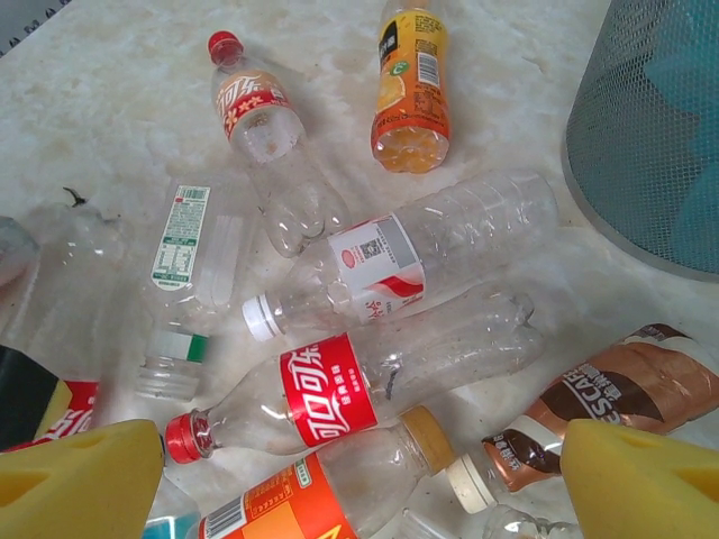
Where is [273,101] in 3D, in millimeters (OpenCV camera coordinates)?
(-69, -138, 352)

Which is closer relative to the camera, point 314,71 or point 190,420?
point 190,420

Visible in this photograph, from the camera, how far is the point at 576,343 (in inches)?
12.44

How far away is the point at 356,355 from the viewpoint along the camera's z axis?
27.1cm

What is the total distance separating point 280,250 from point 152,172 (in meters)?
0.174

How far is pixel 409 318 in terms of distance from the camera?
29.6cm

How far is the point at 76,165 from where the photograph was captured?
1.375 ft

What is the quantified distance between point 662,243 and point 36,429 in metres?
0.415

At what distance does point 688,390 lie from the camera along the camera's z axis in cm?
24.2

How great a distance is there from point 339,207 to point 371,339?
0.346 feet

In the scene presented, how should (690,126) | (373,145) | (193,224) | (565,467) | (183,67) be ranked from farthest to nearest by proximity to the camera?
(183,67) → (373,145) → (193,224) → (690,126) → (565,467)

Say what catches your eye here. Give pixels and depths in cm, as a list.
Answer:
- orange juice bottle (412,96): 33.8 cm
- red-labelled cola bottle (327,392): 25.8 cm
- brown-labelled bottle (595,404): 24.7 cm

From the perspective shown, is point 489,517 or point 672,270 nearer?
point 489,517

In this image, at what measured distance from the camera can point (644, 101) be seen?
257 millimetres

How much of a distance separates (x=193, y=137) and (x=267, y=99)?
11.0cm

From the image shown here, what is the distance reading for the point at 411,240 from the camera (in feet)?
0.953

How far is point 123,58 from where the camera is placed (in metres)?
0.471

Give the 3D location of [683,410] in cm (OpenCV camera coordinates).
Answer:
(17.9, 7.5, 24.2)
